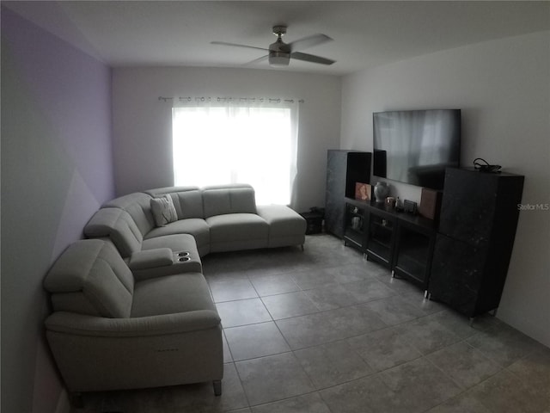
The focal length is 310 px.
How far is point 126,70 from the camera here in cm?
418

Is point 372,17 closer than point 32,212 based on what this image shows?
No

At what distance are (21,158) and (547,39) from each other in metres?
3.63

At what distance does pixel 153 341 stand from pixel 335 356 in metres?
1.33

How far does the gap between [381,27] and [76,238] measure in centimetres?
297

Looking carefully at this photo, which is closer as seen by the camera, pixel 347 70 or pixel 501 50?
pixel 501 50

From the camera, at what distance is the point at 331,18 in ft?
7.62

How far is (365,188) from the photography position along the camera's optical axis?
423cm

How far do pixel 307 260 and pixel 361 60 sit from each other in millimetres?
2580

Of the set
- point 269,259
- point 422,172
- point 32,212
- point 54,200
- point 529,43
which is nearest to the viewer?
point 32,212

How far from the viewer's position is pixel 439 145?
3188 millimetres

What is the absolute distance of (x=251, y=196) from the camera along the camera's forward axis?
4574 millimetres

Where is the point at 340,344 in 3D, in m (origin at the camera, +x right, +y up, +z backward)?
(0.52, -1.10, -2.48)

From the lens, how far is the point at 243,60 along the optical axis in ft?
12.7

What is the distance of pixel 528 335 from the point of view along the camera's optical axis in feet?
8.61

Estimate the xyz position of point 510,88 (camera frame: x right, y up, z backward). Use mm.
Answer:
(2001, 1006, -2648)

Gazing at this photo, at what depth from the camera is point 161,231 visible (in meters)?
3.74

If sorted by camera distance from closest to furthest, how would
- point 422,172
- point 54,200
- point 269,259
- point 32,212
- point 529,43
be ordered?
point 32,212 → point 54,200 → point 529,43 → point 422,172 → point 269,259

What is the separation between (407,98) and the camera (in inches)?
148

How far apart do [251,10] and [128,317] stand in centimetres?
224

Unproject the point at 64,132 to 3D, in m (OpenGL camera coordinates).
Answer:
(-1.57, 0.55, -2.32)

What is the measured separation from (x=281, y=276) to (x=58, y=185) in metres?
2.35

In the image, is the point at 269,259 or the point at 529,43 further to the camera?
the point at 269,259
